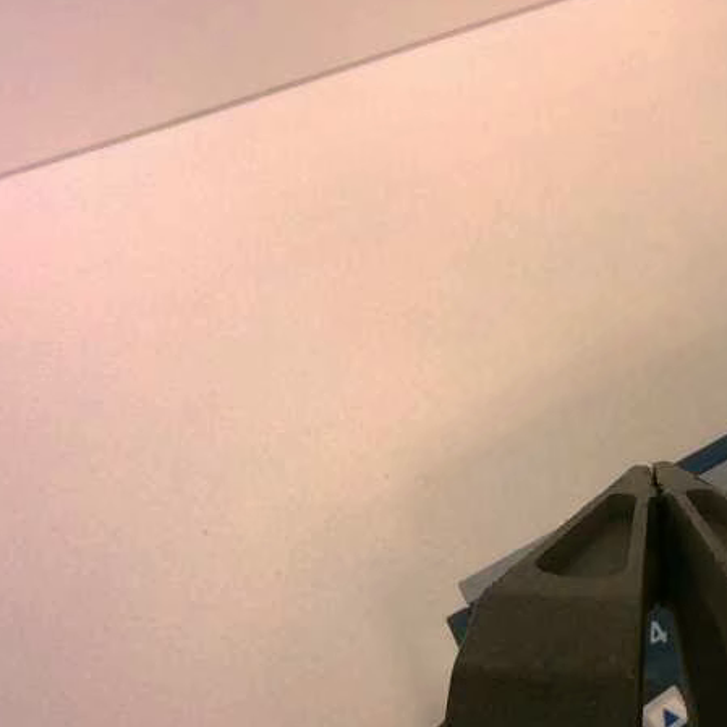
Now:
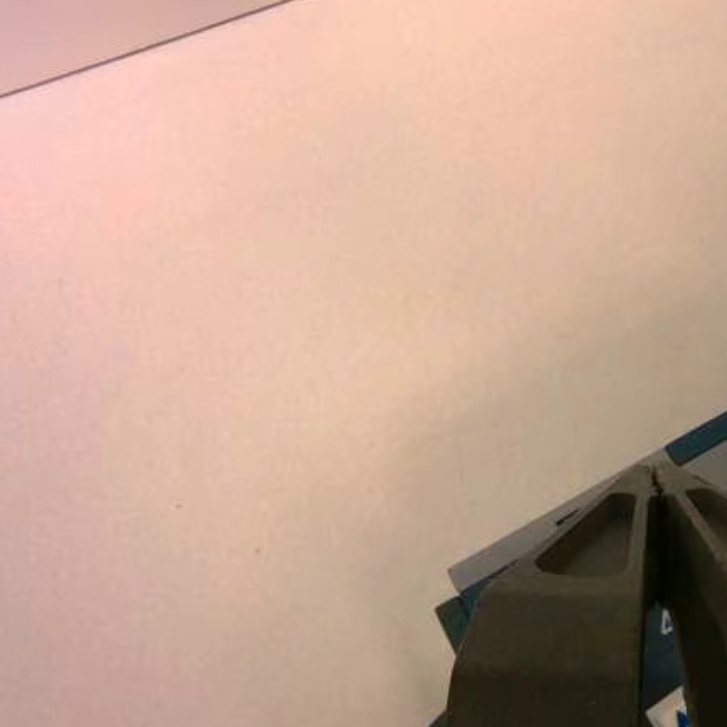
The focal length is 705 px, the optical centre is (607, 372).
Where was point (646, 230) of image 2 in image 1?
[640, 284]
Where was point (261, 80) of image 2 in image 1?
[292, 145]
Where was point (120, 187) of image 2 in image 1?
[160, 239]
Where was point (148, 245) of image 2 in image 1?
[184, 292]
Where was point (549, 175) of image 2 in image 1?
[552, 234]
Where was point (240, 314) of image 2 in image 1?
[267, 356]
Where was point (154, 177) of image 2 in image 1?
[192, 231]
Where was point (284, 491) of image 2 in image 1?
[303, 518]
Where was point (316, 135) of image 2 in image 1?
[341, 195]
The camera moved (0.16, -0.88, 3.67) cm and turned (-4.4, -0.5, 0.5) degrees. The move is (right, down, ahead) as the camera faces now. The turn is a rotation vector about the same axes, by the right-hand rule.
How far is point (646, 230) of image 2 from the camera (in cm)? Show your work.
Same point in image 1: (640, 284)
Lens distortion: small
Without the rotation = (640, 284) rotated by (4.4, 0.5, -0.5) degrees = (646, 228)
Parallax in y = 228 - 230 = -2 px, too small to triangulate
Depth by eye ≈ 42.8 cm
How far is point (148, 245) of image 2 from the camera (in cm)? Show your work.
Same point in image 1: (184, 292)
Lens distortion: small
Without the rotation = (184, 292) rotated by (4.4, 0.5, -0.5) degrees = (187, 241)
Parallax in x = 187 - 148 = 39 px
Pixels from centre = 187 - 607 = -420 px
Depth = (focal length × move right - pixels from centre × move ahead) / parallax = (705 × 0.16 - (-420) × 3.67) / 39 = (112.8 - (-1541.4)) / 39 = 1654.2 / 39 = 42.4 cm
